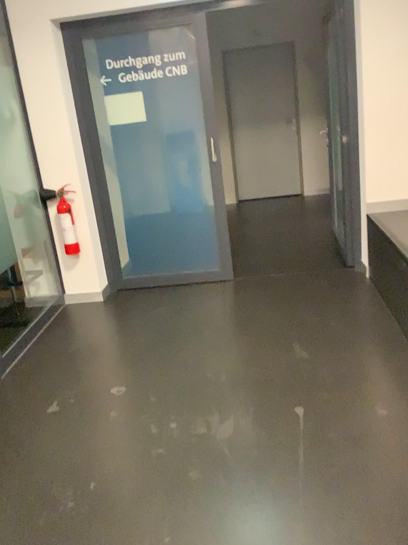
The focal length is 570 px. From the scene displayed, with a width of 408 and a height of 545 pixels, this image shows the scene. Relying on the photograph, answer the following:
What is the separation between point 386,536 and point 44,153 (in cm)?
335

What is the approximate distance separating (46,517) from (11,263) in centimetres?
270

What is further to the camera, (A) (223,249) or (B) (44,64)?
(A) (223,249)

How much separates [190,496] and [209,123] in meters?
2.84

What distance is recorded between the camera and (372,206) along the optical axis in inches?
160

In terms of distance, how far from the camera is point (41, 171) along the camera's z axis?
4.17m

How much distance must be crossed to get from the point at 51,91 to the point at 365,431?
10.1 feet

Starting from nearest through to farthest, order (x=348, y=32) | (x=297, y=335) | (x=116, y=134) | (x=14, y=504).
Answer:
(x=14, y=504) → (x=297, y=335) → (x=348, y=32) → (x=116, y=134)

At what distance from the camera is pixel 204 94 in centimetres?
413

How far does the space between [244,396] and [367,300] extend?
1.40 meters

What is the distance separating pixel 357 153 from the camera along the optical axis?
3.95 m

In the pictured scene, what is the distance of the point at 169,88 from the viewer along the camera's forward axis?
415 centimetres

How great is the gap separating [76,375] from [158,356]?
490 millimetres

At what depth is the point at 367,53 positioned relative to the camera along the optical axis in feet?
12.3

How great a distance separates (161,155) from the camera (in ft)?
14.1

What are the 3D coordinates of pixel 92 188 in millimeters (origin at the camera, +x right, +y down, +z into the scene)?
(-866, -653, 4372)

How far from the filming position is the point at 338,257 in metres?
4.96

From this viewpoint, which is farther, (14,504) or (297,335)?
(297,335)

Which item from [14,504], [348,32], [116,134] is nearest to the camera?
[14,504]

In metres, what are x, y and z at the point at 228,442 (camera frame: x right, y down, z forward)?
(0.11, 0.74, 2.48)

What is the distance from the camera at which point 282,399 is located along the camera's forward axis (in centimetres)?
276

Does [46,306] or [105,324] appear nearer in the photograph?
[105,324]

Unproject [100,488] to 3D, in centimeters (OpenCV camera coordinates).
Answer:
(-42, 86, 228)
